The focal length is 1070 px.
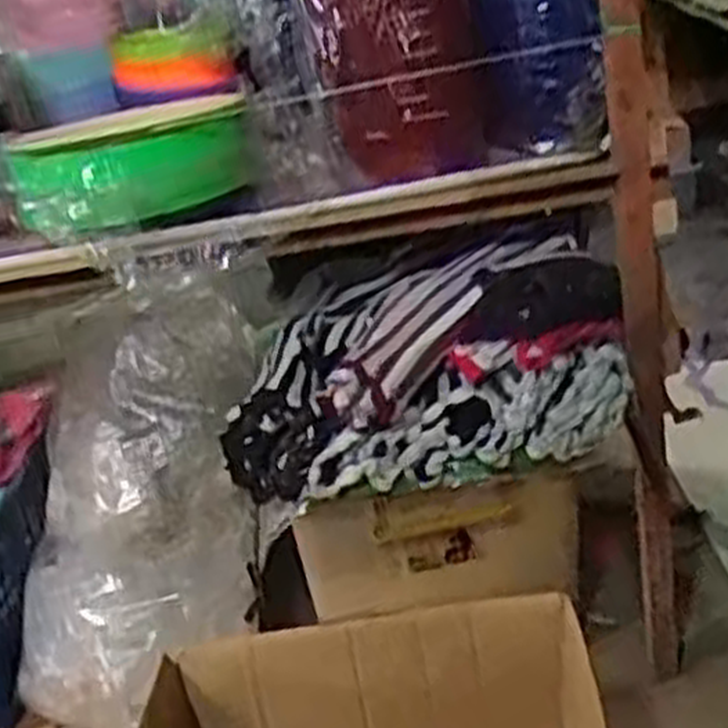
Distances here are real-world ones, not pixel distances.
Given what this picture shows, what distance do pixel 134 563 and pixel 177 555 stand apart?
0.050 meters

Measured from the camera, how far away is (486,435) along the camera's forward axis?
3.882ft

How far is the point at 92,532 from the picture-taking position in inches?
50.92

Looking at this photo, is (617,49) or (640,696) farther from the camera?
(640,696)

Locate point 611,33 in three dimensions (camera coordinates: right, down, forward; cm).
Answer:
(23.9, -31.8, 103.3)

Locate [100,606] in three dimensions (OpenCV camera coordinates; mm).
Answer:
(-310, 288, 1284)

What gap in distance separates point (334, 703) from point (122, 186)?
51.0 cm

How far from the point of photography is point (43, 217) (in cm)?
104.9

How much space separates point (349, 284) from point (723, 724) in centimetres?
71.0

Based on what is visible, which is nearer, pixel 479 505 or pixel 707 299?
pixel 479 505

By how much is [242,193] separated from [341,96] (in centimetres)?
14.3

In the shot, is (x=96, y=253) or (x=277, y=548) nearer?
(x=96, y=253)

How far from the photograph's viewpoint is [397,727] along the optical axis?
37.22 inches

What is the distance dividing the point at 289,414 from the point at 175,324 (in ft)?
1.538

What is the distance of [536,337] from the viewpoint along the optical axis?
1.129 meters

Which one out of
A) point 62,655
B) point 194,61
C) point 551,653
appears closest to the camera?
point 551,653

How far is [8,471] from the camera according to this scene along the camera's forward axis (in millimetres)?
1531

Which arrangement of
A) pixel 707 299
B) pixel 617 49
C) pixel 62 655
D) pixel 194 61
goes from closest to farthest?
pixel 617 49, pixel 194 61, pixel 62 655, pixel 707 299

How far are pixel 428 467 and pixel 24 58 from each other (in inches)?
25.65

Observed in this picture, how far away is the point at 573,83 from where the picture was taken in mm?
1098

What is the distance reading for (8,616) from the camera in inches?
56.12

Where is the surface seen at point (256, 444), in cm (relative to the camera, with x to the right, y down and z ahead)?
(-11.7, 8.9, 118.6)

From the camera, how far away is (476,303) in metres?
1.158
